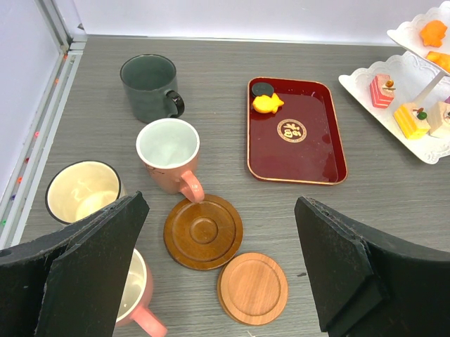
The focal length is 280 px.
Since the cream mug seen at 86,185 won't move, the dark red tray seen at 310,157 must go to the left in the image to meet it.
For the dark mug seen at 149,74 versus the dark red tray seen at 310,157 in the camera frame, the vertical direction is up.
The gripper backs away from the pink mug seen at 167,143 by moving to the right.
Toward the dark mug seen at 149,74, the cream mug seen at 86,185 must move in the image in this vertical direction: up.
